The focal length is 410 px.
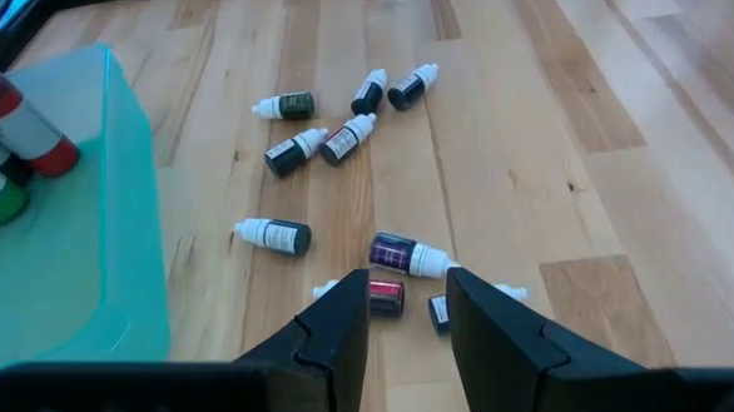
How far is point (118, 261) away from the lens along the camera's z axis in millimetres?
197

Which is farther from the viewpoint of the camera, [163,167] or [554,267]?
[163,167]

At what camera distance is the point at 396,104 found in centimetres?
30.7

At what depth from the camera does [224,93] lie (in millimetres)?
364

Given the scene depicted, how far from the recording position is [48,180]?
327 mm

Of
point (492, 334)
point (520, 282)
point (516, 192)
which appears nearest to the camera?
point (492, 334)

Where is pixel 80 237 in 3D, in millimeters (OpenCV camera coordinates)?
(-200, 22, 284)

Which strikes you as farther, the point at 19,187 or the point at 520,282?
the point at 19,187

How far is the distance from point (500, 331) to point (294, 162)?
23.1 centimetres

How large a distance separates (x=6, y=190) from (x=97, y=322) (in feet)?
0.677

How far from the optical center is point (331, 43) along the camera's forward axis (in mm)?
385

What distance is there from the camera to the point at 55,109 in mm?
325

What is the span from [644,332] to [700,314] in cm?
2.9

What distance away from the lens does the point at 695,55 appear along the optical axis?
0.298m

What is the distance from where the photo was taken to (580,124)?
0.902ft

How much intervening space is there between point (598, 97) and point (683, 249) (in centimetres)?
12.8

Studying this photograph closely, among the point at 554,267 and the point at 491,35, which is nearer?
the point at 554,267

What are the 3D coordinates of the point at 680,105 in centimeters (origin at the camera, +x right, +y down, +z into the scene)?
(21.3, -6.8, 27.1)

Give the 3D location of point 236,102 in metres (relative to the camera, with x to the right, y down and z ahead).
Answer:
(-0.113, -0.089, 0.353)

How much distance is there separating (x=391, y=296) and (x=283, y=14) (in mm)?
353

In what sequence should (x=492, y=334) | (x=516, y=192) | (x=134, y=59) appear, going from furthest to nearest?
(x=134, y=59), (x=516, y=192), (x=492, y=334)

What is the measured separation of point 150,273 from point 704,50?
1.356ft

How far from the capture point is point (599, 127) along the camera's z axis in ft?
0.890
